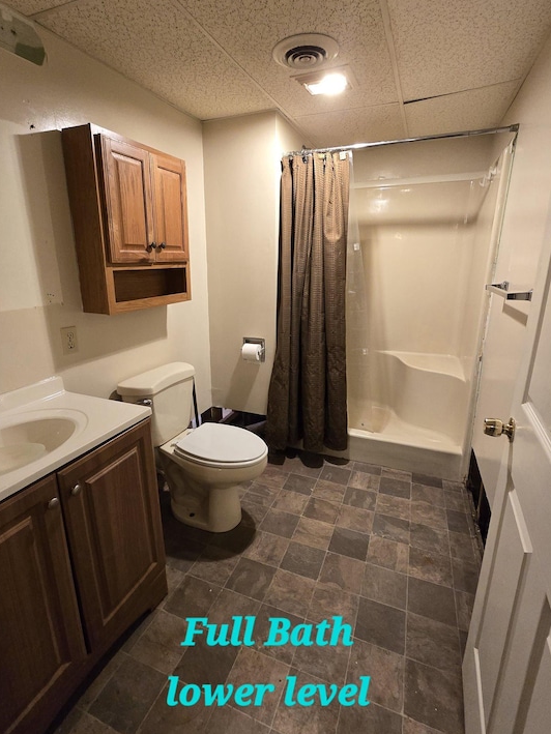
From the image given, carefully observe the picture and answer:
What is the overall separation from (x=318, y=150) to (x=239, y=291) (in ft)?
3.20

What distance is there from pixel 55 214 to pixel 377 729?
210 centimetres

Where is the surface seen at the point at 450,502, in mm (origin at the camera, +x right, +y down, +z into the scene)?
(1014, 781, 2155)

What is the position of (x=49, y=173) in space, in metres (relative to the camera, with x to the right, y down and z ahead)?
(-0.89, -0.76, 1.34)

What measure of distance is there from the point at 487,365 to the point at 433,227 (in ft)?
4.32

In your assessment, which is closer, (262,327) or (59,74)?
(59,74)

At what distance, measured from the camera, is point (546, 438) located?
28.7 inches

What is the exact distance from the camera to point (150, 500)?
1.39m

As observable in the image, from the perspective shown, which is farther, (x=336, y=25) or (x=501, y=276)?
(x=501, y=276)

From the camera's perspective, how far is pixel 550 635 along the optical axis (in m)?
0.64

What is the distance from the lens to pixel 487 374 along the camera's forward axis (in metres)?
1.94

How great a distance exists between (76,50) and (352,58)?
1.14 m

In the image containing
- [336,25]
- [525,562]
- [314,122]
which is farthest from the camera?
[314,122]

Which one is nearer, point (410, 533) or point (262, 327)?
point (410, 533)

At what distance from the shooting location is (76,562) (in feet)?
3.62

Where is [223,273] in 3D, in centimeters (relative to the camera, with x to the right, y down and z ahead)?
(-36, -64, 238)

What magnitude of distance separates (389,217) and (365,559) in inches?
94.4

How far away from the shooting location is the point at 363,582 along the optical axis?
5.37 ft

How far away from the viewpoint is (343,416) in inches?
95.7

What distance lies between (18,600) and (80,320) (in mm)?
1025

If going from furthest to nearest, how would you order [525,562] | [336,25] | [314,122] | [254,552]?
1. [314,122]
2. [254,552]
3. [336,25]
4. [525,562]

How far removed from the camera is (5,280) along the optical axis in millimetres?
1249

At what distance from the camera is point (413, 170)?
8.73 feet
